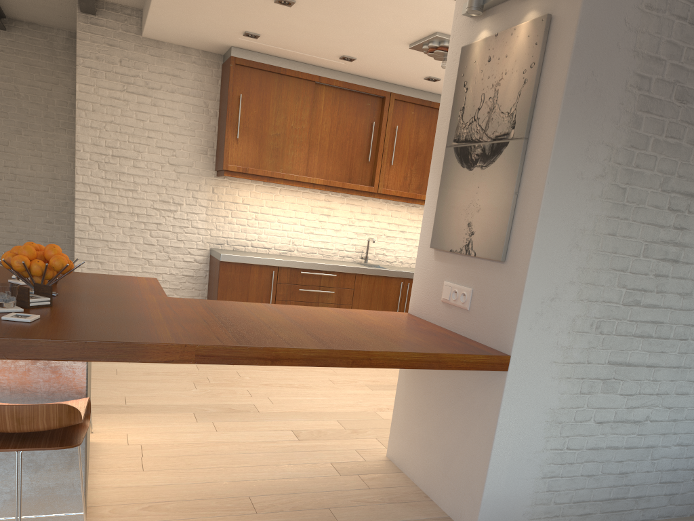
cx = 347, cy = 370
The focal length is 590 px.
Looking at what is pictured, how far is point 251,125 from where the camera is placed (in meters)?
5.76

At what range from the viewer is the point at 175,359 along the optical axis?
6.82ft

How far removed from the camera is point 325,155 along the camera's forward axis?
615 centimetres

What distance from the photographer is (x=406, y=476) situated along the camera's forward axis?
11.4ft

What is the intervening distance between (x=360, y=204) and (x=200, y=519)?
4.95 m

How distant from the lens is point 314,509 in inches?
116

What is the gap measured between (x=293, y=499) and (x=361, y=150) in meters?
4.45

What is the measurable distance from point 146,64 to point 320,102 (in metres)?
1.70

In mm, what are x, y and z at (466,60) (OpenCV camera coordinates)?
(596, -1543, 2944)

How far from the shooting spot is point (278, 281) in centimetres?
612

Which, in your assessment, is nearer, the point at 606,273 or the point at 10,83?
the point at 606,273

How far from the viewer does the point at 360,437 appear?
13.1 feet

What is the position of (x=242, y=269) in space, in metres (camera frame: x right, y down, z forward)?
(-1.05, -1.02, 5.95)

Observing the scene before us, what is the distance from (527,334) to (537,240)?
406mm

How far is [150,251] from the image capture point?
6.14 meters

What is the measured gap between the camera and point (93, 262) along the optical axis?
5971 mm

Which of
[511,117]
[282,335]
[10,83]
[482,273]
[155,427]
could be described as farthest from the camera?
[10,83]

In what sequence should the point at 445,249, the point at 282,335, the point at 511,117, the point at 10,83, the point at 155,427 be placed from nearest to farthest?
the point at 282,335
the point at 511,117
the point at 445,249
the point at 155,427
the point at 10,83

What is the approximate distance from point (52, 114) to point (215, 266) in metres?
2.85

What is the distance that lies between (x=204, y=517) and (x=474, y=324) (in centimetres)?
158

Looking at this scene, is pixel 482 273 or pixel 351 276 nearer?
pixel 482 273

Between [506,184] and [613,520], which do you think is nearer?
[506,184]

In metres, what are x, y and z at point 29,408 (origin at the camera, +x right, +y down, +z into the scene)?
(-0.94, 0.11, 1.75)
